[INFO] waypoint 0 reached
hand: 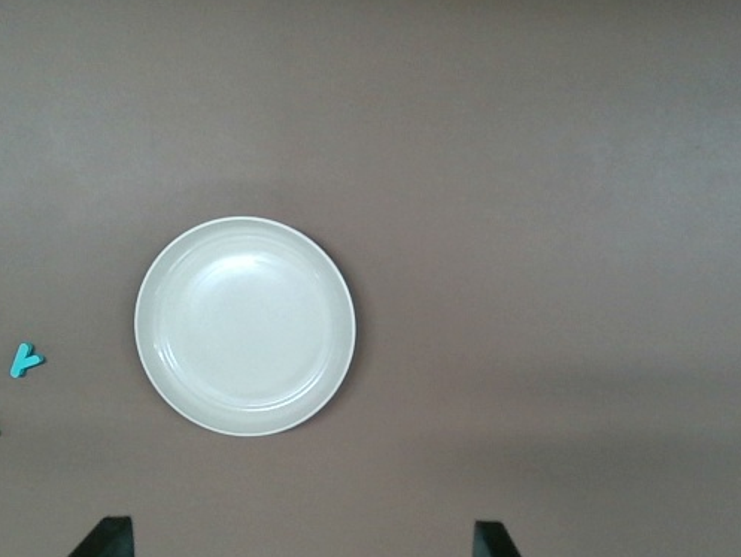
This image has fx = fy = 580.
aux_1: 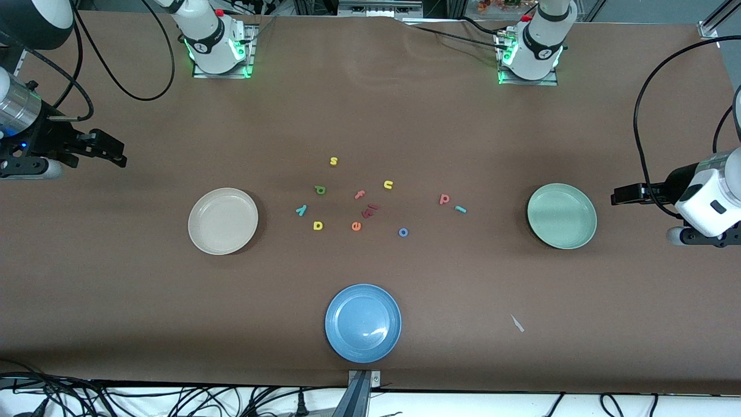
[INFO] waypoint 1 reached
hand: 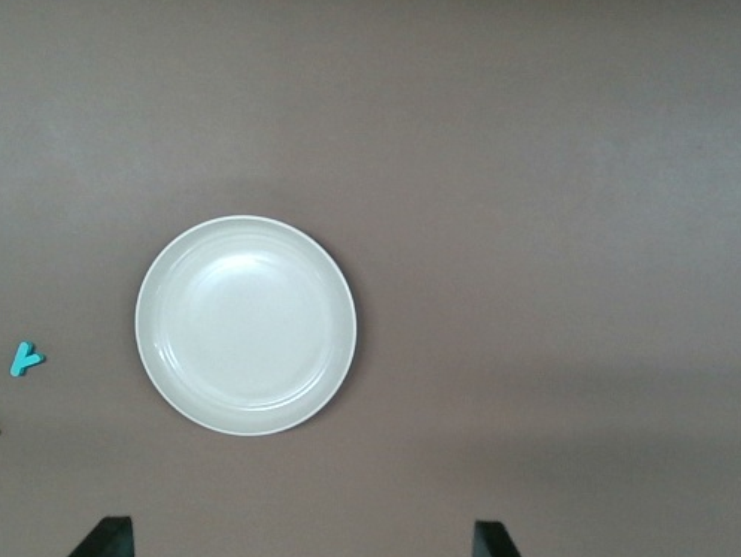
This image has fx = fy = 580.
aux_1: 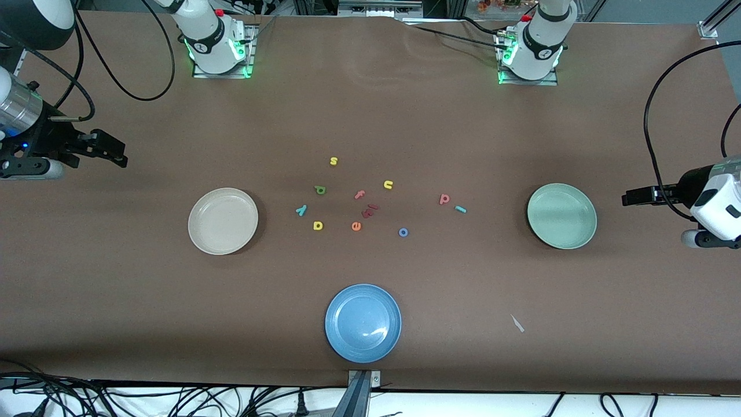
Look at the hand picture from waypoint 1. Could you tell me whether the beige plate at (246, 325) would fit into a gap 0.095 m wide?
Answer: no
